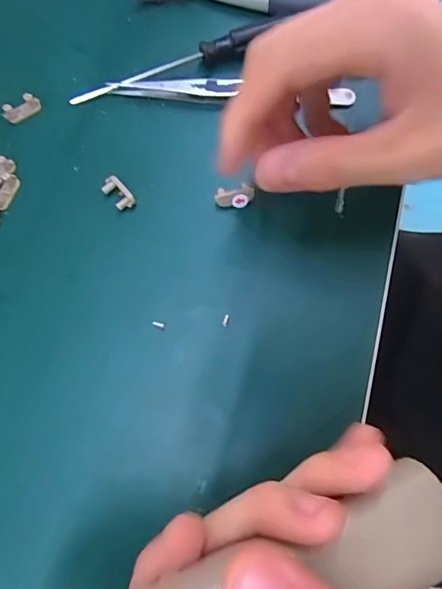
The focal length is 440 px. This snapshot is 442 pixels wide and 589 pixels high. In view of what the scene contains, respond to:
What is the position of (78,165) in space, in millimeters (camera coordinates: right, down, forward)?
(-75, -68, 234)

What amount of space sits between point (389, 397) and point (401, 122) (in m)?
0.234

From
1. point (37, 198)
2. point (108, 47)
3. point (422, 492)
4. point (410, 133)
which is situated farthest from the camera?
point (108, 47)

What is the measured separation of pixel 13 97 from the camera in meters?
0.246

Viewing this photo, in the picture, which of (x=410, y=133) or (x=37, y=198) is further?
(x=37, y=198)

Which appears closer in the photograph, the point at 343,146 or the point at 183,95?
the point at 343,146

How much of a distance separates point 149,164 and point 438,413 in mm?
268

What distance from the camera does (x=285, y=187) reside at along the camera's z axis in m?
0.178

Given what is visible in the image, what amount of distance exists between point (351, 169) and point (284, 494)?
0.388 ft

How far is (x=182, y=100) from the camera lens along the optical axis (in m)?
0.239

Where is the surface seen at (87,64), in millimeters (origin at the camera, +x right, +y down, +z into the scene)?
(-75, -130, 251)

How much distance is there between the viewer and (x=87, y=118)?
24.1cm

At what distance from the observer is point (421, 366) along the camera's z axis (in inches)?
13.21

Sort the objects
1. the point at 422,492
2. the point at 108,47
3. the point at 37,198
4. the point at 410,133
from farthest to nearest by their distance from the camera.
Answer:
1. the point at 108,47
2. the point at 37,198
3. the point at 410,133
4. the point at 422,492

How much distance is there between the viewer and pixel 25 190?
0.229m

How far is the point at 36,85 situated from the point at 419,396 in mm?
328

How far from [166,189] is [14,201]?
0.078m

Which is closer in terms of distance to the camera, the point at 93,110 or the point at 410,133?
the point at 410,133

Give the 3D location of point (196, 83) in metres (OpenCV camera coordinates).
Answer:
(-0.013, -0.113, 0.236)

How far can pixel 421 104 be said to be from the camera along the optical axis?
0.155 meters

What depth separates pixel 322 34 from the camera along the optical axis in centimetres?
14.8

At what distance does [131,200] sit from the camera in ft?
0.723

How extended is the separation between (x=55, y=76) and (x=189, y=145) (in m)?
0.088
